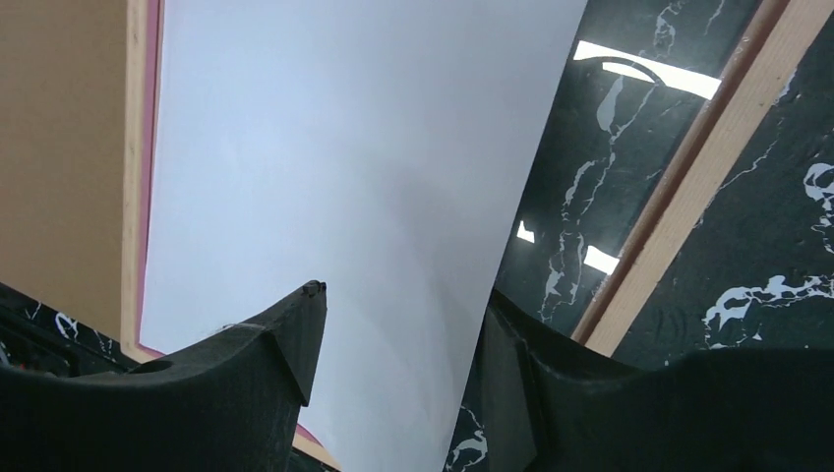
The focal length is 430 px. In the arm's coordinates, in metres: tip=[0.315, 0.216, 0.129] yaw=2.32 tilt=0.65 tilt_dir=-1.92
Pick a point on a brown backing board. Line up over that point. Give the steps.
Brown backing board: at (62, 34)
Spot straight below the gripper: (464, 216)
Gap right in the picture ≈ -0.281 m
Gap up in the picture ≈ 0.110 m
Picture right, in the arm's axes = (cos(yaw), sin(yaw)) = (cos(2.32), sin(2.32)) = (-0.681, 0.732)
Picture up, in the arm's axes = (-sin(yaw), cos(yaw)) = (-0.732, -0.681)
Move = gap right × picture right + gap up × picture up = -0.281 × (-0.681, 0.732) + 0.110 × (-0.732, -0.681) = (0.111, -0.281) m
New position = tip + move = (0.315, 0.216) + (0.111, -0.281) = (0.426, -0.065) m
Distance to move = √(0.111² + (-0.281)²) = 0.302 m
Lined up before moving (within 0.02 m)? 0.302 ≥ 0.02, so no
